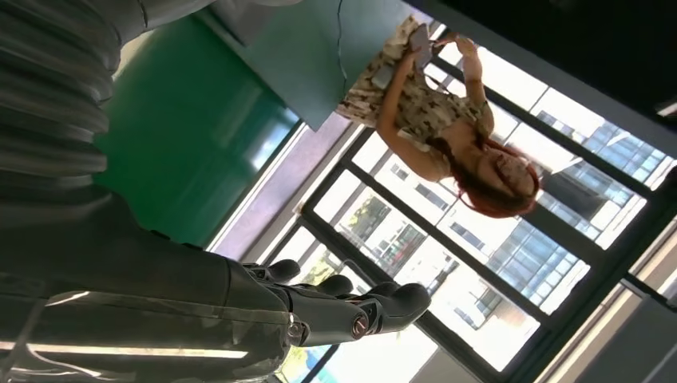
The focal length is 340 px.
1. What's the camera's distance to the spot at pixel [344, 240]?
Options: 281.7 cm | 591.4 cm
281.7 cm
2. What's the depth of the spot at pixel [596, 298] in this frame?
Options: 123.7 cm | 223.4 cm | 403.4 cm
223.4 cm
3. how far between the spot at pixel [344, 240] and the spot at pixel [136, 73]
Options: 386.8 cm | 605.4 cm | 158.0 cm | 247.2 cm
247.2 cm
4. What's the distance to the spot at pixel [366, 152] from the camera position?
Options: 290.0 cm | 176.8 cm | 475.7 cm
290.0 cm
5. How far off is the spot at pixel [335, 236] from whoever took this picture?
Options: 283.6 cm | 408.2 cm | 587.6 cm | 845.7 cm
283.6 cm
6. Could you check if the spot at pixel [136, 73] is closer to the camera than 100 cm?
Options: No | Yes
Yes
